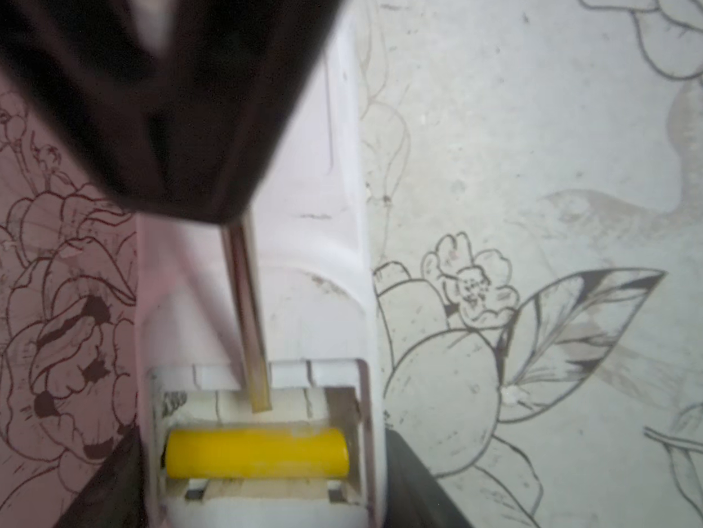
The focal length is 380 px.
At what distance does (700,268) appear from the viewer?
11.6 cm

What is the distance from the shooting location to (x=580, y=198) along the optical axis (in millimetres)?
112

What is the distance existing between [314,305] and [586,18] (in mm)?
100

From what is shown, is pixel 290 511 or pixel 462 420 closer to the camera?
pixel 290 511

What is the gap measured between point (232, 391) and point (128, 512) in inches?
1.14

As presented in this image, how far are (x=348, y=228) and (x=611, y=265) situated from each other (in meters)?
0.069

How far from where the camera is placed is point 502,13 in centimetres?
10.9

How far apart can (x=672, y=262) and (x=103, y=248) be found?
0.147 m

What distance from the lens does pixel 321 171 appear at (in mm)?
88

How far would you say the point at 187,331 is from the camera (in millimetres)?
81

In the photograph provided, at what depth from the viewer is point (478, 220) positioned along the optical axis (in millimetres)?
108

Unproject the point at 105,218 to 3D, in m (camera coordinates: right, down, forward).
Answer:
(-0.069, -0.012, 0.094)

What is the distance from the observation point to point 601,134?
0.369 ft

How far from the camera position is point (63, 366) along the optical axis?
9.2cm

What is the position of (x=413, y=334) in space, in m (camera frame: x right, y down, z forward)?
(0.015, 0.017, 0.106)

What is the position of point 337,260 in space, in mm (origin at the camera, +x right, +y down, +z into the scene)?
(-4, -1, 87)

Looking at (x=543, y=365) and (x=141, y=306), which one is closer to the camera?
(x=141, y=306)

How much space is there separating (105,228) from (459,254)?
96 millimetres

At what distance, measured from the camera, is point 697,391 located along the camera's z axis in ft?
0.379

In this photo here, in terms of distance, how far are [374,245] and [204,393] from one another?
55mm
